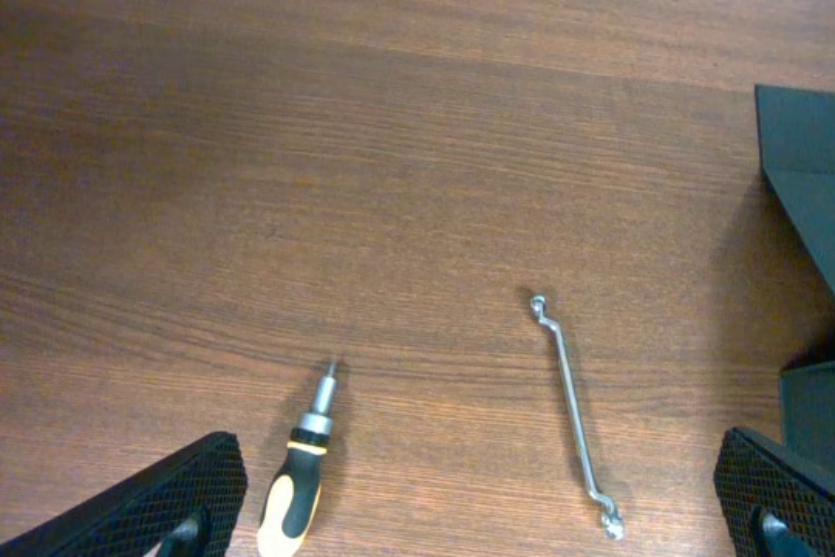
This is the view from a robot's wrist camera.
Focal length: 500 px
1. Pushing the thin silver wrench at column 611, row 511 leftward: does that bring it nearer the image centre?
Yes.
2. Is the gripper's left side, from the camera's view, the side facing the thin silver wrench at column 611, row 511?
No.
